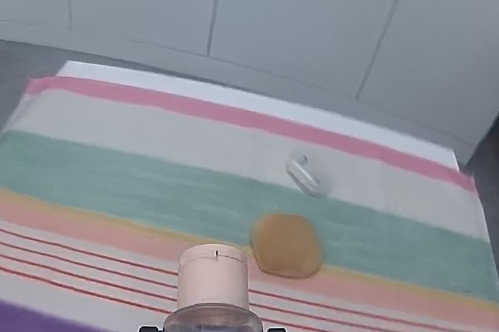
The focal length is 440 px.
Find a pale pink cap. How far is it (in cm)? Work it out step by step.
Position in the image: (212, 272)
Opposite edges: (178, 275), (247, 276)
Size in the image = √((247 − 178)² + (276 − 275)²) = 69 px
Real size ≈ 1.9 cm
Distance from the camera = focal length × real size ÷ size in the image = 440 × 1.9 ÷ 69 = 12.1 cm
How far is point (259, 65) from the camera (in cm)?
125.3
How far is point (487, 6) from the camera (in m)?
0.875
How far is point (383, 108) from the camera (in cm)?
123.8
